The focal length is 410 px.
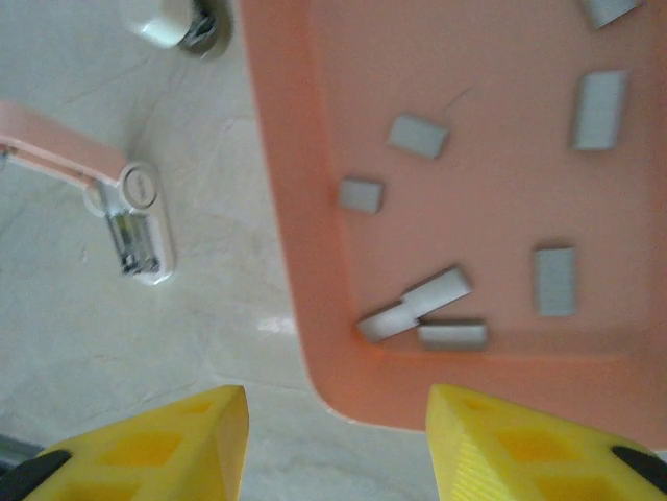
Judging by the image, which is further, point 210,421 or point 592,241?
point 592,241

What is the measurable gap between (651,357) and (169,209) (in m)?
0.226

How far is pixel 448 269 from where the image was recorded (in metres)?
0.173

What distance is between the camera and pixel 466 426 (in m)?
0.069

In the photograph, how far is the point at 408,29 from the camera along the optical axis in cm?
15.6

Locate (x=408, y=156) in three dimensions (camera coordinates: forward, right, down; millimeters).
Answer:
(169, 33, -40)

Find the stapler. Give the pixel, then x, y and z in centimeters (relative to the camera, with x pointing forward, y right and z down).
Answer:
(130, 214), at (20.9, -10.1, -1.9)

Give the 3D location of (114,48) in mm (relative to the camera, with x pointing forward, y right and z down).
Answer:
(208, -110, -104)

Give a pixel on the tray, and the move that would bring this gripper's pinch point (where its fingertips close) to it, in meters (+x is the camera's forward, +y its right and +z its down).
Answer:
(282,209), offset (0.056, -0.018, -0.050)

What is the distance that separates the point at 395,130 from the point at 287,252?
66mm

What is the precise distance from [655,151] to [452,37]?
0.263 feet

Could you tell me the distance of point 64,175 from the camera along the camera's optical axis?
193mm

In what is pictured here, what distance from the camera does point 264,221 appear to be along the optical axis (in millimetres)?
202

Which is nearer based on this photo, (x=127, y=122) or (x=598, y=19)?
(x=598, y=19)

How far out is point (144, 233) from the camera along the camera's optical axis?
0.710ft

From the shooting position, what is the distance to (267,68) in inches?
5.57

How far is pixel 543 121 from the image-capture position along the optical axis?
147 millimetres

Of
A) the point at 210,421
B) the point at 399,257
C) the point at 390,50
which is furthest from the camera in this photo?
the point at 399,257

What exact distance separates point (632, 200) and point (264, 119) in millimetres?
132
